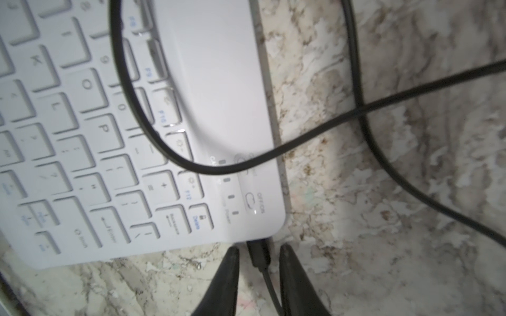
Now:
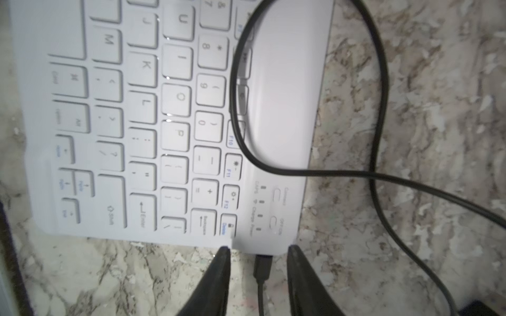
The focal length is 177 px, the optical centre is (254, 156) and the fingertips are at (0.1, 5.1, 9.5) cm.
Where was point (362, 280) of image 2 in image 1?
[367, 259]
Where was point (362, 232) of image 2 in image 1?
[353, 203]
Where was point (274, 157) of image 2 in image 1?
[224, 135]
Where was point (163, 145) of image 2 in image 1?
[96, 148]
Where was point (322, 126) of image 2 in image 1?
[267, 78]
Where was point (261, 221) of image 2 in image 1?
[235, 202]
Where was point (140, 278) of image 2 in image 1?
[121, 291]
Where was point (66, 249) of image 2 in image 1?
[46, 275]
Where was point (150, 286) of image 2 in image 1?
[134, 297]
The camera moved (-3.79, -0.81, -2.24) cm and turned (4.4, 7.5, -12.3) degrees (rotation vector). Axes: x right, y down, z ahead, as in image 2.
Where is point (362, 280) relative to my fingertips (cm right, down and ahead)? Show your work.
In image 1: (367, 259)
Lens distortion: small
With the camera's turn undone = (367, 259) rotated by (-4.4, -7.5, 12.3) degrees = (317, 290)
Shift in x = 317 − 362 = -45 px
Pixels from centre = 317 − 254 = 63 px
Depth = (focal length × move right − pixels from centre × move ahead) ÷ shift = (177 × (-3.79) − 63 × (-2.24)) ÷ (-45) = (-670.83 − (-141.12)) ÷ (-45) = -529.71 ÷ (-45) = 11.8 cm
Right of the camera ≈ 7.2 cm
Down from the camera ≈ 7.7 cm
Offset = (right, down, depth) − fingertips = (7.2, 7.7, 11.8) − (0.1, 5.1, 9.5) = (7.1, 2.6, 2.3) cm
Between the fingers? no
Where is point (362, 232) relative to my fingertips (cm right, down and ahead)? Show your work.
In image 1: (353, 203)
Lens distortion: small
With the camera's turn undone = (353, 203) rotated by (-4.4, -7.5, 12.3) degrees = (314, 232)
Shift in x = 314 − 362 = -48 px
Pixels from centre = 314 − 254 = 60 px
Depth = (focal length × move right − pixels from centre × move ahead) ÷ shift = (177 × (-3.79) − 60 × (-2.24)) ÷ (-48) = (-670.83 − (-134.4)) ÷ (-48) = -536.43 ÷ (-48) = 11.2 cm
Right of the camera ≈ 6.8 cm
Down from the camera ≈ 4.4 cm
Offset = (right, down, depth) − fingertips = (6.8, 4.4, 11.2) − (0.1, 5.1, 9.5) = (6.7, -0.7, 1.7) cm
Between the fingers? no
